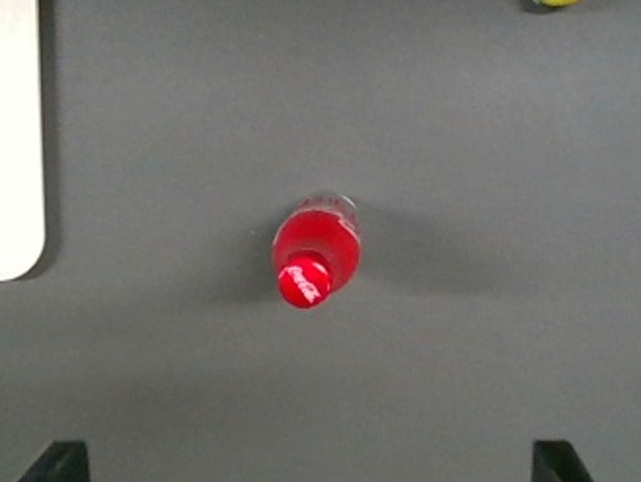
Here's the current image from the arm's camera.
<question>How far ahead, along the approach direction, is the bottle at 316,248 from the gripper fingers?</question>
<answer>9.2 in</answer>
